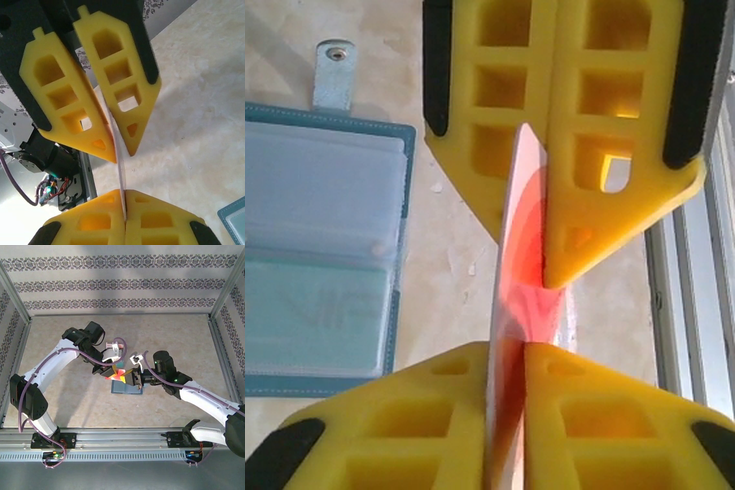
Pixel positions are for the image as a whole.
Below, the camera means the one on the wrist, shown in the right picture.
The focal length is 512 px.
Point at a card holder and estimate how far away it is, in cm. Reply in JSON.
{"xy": [305, 114], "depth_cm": 30.0}
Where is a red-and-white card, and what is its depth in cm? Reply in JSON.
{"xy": [516, 289], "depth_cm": 8.0}
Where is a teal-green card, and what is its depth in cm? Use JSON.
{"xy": [292, 315], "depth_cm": 26.8}
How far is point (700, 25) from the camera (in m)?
0.075
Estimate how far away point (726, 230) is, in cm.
36.9
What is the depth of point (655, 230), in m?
0.354
